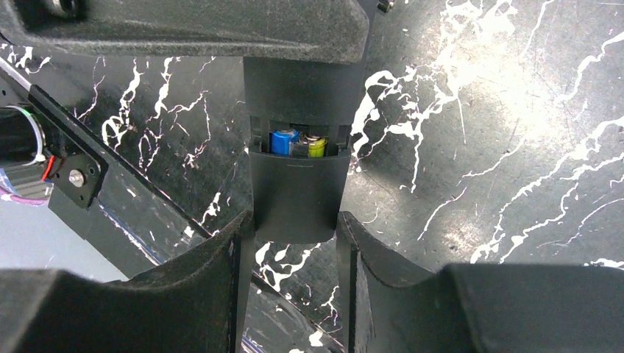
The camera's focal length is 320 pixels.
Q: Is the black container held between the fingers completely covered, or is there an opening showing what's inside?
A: There's an opening
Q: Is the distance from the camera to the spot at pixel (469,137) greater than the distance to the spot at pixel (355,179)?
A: No
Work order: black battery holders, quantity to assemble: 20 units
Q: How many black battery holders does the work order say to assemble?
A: 20 units
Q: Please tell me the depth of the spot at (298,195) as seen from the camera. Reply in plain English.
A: I'd say 0.131 metres.
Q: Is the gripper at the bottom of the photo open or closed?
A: It is closed around a black object, with its fingers still held apart by it.
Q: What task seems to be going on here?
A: Handling a black battery holder
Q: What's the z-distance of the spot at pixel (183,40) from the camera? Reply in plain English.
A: 0.079 metres from the camera.
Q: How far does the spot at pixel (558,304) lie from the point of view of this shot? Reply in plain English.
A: The depth is 0.031 metres.
